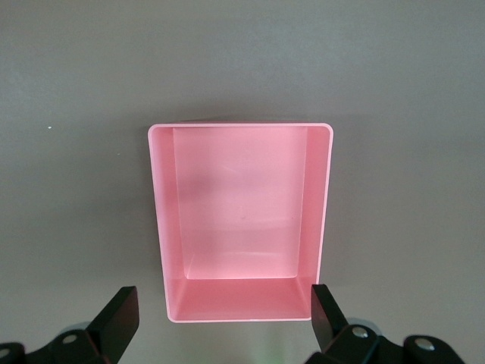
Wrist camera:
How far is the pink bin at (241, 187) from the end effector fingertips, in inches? 13.7
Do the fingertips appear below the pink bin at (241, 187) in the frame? yes
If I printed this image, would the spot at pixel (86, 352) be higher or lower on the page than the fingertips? lower
